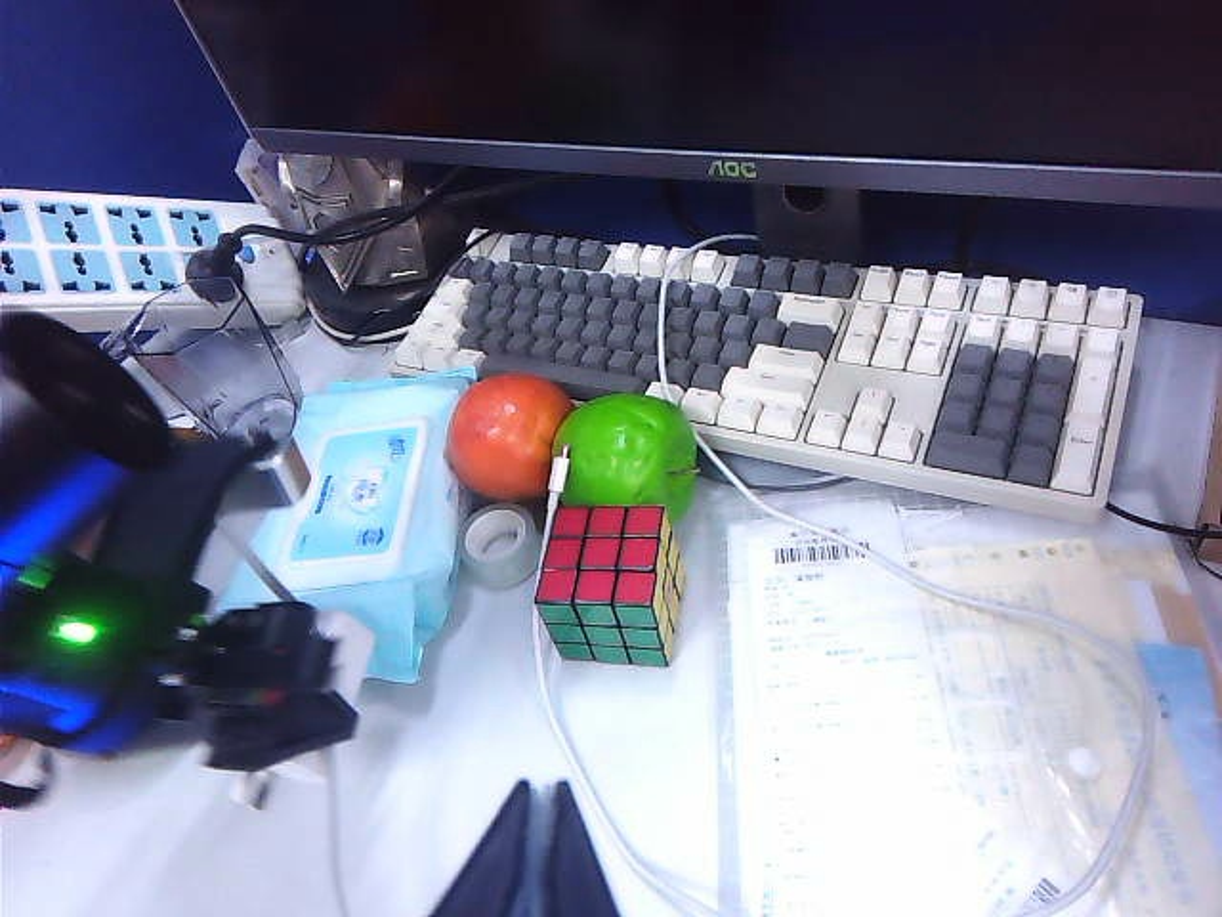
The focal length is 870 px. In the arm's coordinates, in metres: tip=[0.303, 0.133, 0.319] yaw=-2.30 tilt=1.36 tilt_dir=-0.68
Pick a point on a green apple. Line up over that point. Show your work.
Green apple: pixel (627, 453)
Where the gripper would land: below the picture
Error right in the picture ≈ -0.040 m
Error up in the picture ≈ 0.275 m
Picture right, in the arm's axes = (cos(yaw), sin(yaw)) = (cos(-2.30), sin(-2.30)) = (-0.666, -0.746)
Picture up, in the arm's axes = (-sin(yaw), cos(yaw)) = (0.746, -0.666)
Move = error right * picture right + error up * picture up = -0.040 * (-0.666, -0.746) + 0.275 * (0.746, -0.666) = (0.232, -0.153) m
Target = tip + move = (0.303, 0.133) + (0.232, -0.153) = (0.535, -0.020) m
Length of the move = sqrt(0.232^2 + (-0.153)^2) = 0.278 m
Lined up before the move (within 0.02 m)? 0.278 >= 0.02, so no
